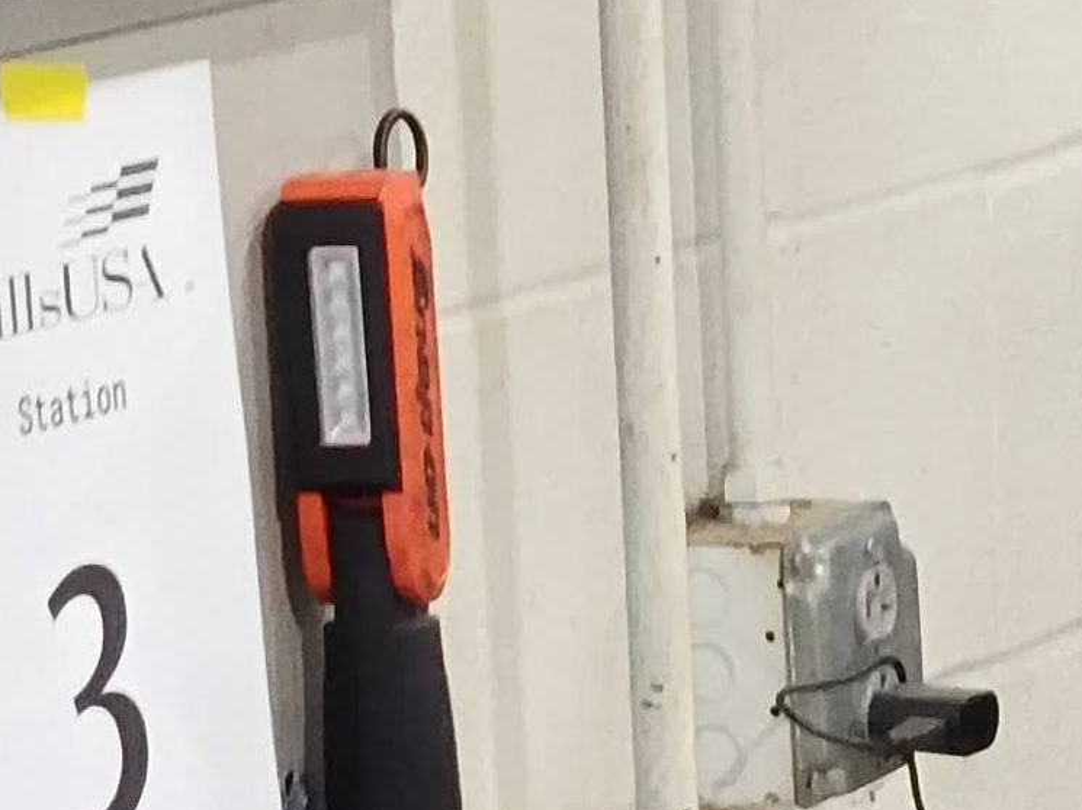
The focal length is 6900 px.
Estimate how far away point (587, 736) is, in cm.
240.1
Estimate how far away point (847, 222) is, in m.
2.539
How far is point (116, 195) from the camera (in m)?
2.090
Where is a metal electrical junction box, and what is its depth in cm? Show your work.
Pixel: (796, 646)
Opposite edges: (767, 802), (825, 500)
Span in the image = sqrt((825 - 767)^2 + (802 - 500)^2) = 308 px
Actual span ≈ 10.9 cm
Depth = focal length * actual span / span in the image = 6900 * 10.9 / 308 = 244.2 cm
